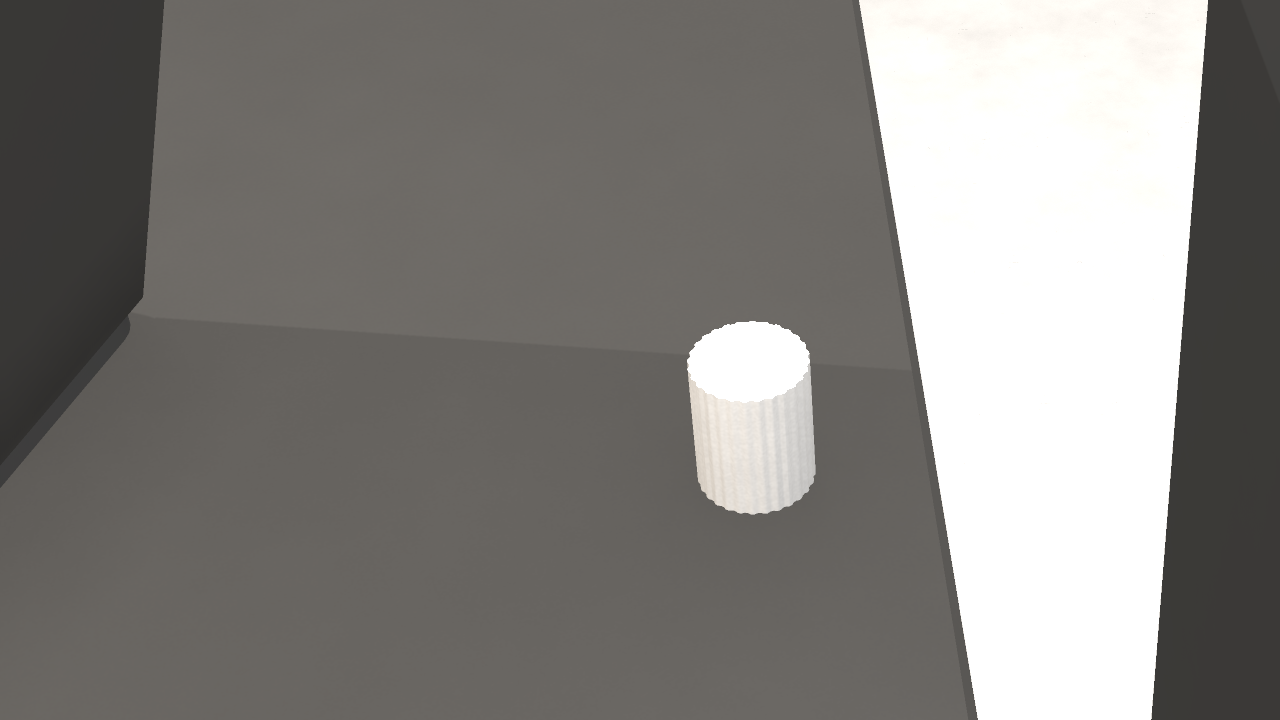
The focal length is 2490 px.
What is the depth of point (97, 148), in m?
0.495
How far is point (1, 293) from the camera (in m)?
0.481
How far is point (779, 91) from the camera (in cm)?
61.1
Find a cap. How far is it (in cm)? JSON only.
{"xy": [752, 417], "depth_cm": 48.4}
